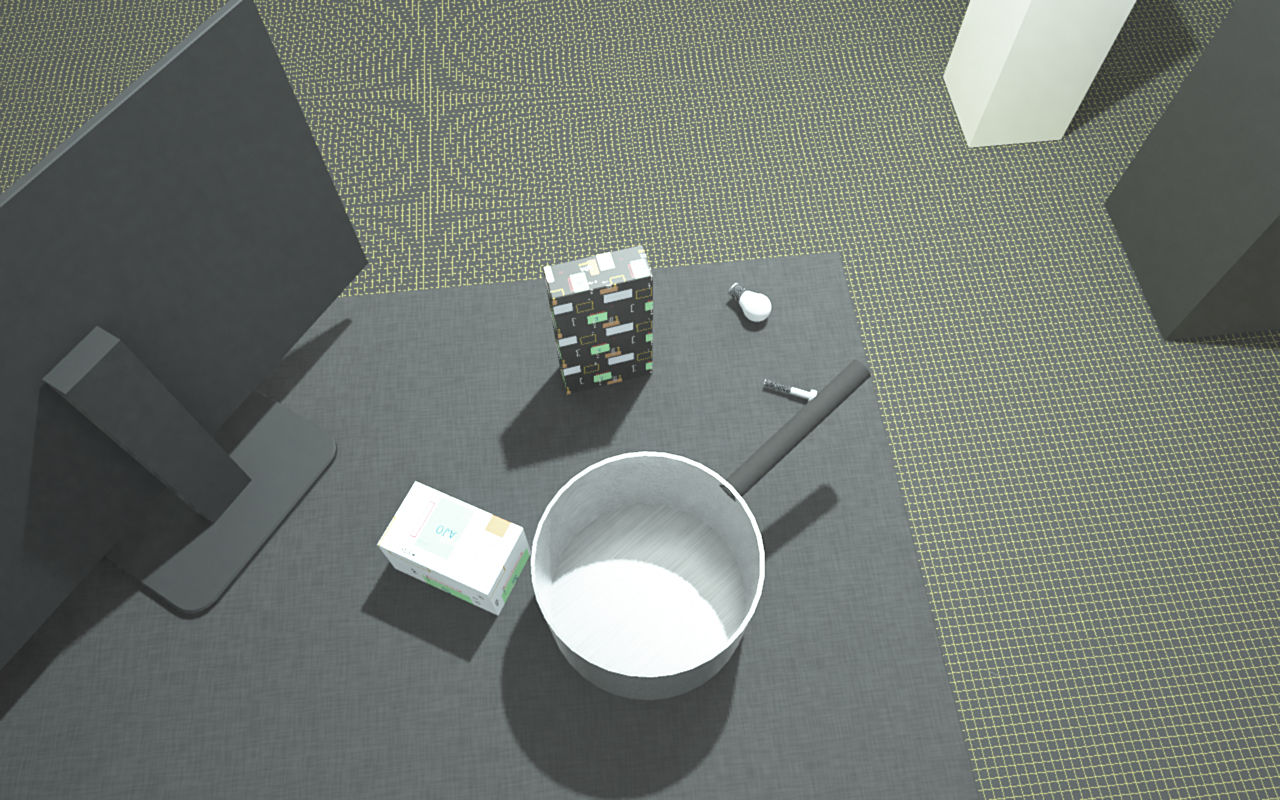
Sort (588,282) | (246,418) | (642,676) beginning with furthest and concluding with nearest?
(246,418) > (588,282) > (642,676)

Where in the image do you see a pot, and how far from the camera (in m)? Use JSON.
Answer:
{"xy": [660, 561], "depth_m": 0.917}

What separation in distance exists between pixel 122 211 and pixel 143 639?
0.423m

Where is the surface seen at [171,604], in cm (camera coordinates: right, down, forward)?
(-44.8, 19.6, 89.6)

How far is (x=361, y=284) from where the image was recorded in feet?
6.753

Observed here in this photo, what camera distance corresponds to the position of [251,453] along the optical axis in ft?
3.178

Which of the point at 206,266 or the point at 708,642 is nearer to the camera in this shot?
the point at 206,266

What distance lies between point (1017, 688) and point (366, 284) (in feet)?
5.023

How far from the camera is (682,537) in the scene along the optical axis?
3.045ft

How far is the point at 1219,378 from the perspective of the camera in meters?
1.930

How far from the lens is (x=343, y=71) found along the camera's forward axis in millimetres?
2368

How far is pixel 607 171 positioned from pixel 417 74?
0.582 metres

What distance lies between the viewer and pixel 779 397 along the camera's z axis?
100.6 cm

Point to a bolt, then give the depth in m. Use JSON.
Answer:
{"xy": [791, 390], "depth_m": 0.997}

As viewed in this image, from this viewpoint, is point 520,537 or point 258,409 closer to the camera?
point 520,537

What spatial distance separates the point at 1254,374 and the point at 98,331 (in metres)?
2.077

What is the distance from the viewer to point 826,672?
86.9cm

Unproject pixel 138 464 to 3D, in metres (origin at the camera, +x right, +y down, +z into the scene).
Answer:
(-0.448, 0.058, 0.837)

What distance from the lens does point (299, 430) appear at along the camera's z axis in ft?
3.217
